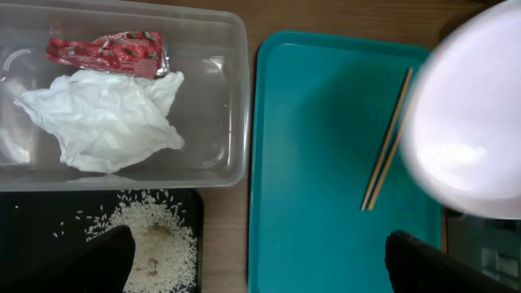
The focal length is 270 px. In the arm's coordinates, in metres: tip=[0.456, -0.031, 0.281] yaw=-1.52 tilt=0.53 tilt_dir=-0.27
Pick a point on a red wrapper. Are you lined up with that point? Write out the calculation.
Red wrapper: at (110, 50)
Spot straight below the gripper: (224, 181)
Offset right in the image ≈ -0.138 m
Offset up in the image ≈ 0.158 m
Image right, in the arm's axes = (cos(yaw), sin(yaw)) = (cos(-1.52), sin(-1.52)) = (0.051, -0.999)
Image up, in the arm's axes = (-sin(yaw), cos(yaw)) = (0.999, 0.051)
Move = offset right * image right + offset up * image up = -0.138 * (0.051, -0.999) + 0.158 * (0.999, 0.051) = (0.151, 0.146) m
Target = tip + move = (0.456, -0.031) + (0.151, 0.146) = (0.607, 0.115) m
Distance to move = sqrt(0.151^2 + 0.146^2) = 0.210 m
Lined up (within 0.02 m)? 0.210 >= 0.02, so no
